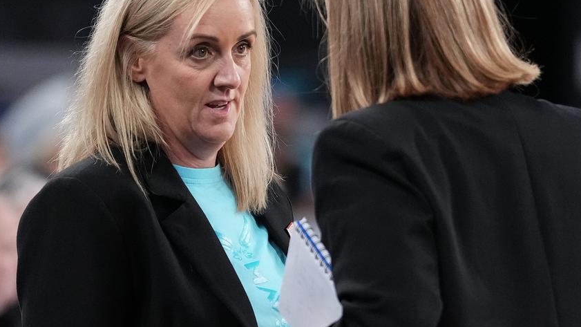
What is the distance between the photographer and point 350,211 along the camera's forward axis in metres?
3.22

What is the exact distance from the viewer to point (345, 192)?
3255 millimetres

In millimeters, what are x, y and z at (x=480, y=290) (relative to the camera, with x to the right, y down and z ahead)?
(282, 189, 3272)

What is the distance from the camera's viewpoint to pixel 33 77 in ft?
48.5

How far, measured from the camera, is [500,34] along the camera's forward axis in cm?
358

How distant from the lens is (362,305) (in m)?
3.14

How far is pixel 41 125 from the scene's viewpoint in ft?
34.0

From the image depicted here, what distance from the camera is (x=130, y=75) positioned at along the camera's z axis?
4.21 meters

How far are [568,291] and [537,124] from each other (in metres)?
0.29

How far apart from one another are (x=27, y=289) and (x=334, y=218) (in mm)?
780

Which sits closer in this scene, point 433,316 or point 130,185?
point 433,316

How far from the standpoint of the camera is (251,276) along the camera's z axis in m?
4.19

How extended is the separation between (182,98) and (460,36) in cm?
84

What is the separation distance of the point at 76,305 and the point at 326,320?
53cm

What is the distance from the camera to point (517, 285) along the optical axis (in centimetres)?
334

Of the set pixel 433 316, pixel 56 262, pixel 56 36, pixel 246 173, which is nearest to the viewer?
pixel 433 316

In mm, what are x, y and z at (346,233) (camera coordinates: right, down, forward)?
(82, 102, 3220)

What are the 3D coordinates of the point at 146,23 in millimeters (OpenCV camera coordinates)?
(-269, -261, 4111)

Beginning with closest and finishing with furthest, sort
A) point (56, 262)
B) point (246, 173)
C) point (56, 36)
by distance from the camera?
point (56, 262)
point (246, 173)
point (56, 36)

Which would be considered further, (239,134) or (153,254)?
(239,134)

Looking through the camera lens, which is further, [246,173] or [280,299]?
[246,173]

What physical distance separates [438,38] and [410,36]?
0.17 ft

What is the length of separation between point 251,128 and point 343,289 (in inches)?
62.9
